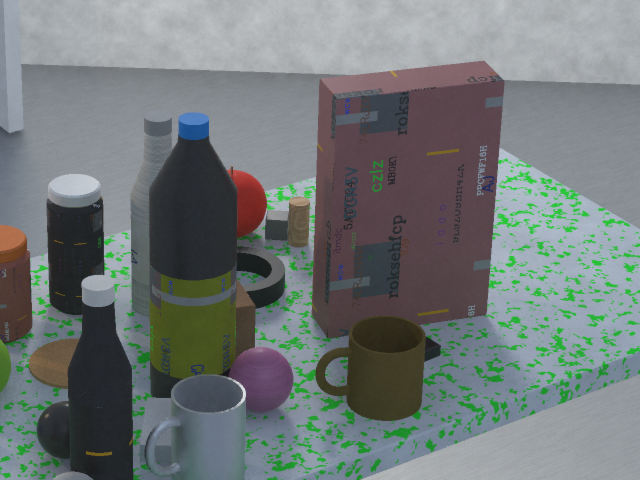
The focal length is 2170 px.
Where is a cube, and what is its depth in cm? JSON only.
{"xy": [276, 225], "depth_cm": 254.7}
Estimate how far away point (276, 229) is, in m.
2.550
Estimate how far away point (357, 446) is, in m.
2.174
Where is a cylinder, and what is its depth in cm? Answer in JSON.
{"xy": [298, 222], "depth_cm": 252.7}
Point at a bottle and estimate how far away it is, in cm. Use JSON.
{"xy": [100, 390], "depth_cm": 200.1}
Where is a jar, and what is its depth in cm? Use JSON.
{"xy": [73, 238], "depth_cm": 233.6}
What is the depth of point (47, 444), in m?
2.111
